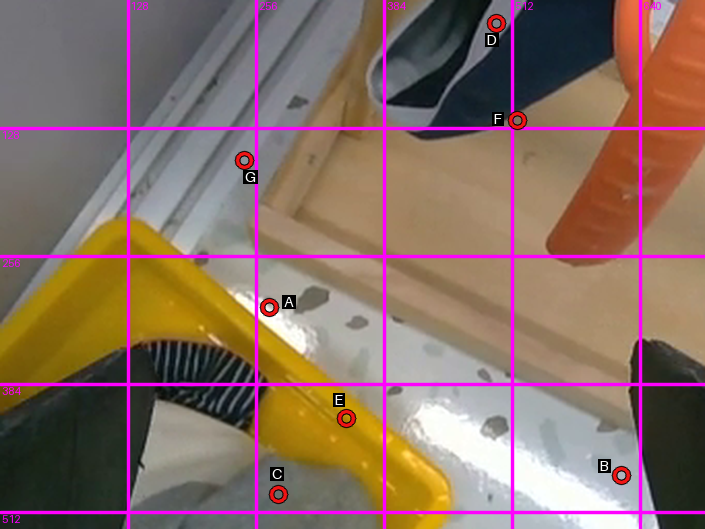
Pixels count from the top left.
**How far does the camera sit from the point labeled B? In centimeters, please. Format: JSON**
{"result_cm": 50.6}

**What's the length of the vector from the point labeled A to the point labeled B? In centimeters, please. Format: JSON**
{"result_cm": 24.8}

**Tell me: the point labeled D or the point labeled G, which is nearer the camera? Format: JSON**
{"result": "point labeled D"}

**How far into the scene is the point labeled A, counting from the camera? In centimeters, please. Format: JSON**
{"result_cm": 51.5}

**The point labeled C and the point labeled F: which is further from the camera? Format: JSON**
{"result": "point labeled F"}

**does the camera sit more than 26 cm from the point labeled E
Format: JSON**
{"result": true}

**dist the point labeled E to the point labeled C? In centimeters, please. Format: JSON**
{"result_cm": 5.5}

